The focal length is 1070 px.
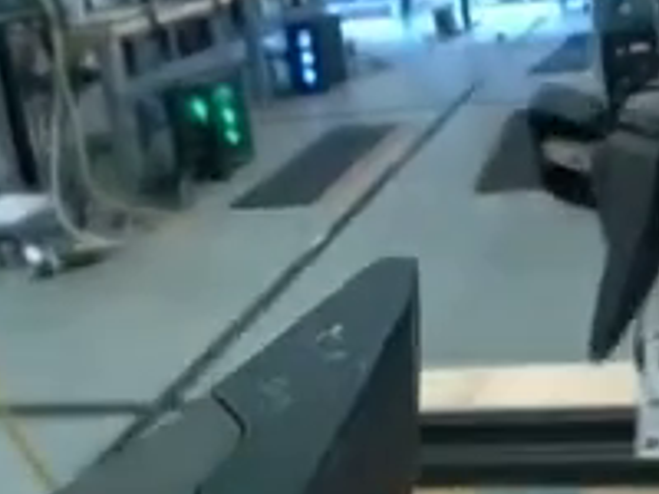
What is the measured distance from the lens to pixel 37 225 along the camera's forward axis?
4693mm

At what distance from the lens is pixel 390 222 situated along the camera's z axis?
14.037 feet

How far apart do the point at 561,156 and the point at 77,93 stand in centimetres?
499.2

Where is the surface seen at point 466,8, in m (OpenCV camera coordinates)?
(0.800, -1.389, 6.052)

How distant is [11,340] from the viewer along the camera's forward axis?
3768 millimetres

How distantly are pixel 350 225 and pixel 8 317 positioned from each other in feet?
4.255

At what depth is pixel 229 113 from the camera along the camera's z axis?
17.861ft

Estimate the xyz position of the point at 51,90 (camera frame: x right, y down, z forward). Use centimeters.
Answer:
(-126.1, -73.6, 509.1)

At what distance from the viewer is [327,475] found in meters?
0.069

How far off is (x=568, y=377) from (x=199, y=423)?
0.788m

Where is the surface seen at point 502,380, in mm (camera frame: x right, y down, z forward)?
(139, 104, 848)

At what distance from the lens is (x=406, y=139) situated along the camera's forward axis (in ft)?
17.837

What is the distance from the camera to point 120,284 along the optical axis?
4.122m

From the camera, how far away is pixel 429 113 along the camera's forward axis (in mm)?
5867

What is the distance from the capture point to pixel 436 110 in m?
5.901
